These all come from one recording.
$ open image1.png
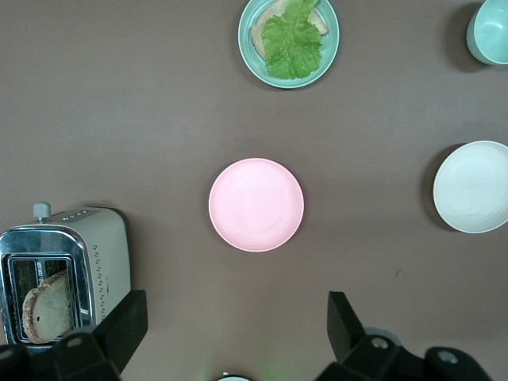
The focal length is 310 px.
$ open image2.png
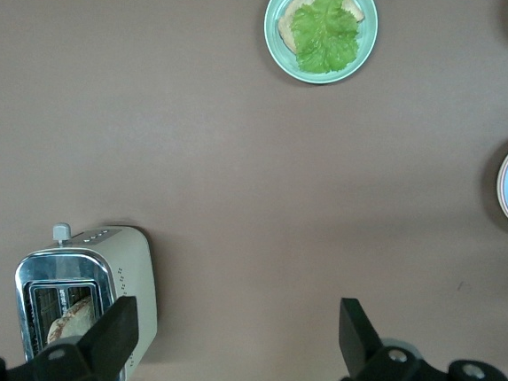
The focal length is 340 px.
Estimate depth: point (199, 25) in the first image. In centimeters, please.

Depth: 60.7 cm.

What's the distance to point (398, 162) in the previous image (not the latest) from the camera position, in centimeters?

About 65.8 cm from the camera.

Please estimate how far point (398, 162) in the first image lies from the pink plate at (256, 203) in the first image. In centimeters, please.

roughly 31.9 cm

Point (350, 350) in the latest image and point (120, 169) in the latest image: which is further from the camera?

My answer is point (120, 169) in the latest image.

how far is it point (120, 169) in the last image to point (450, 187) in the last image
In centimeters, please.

That's roughly 62.9 cm.

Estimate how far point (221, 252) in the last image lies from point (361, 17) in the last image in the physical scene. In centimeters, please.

They're about 49.9 cm apart.

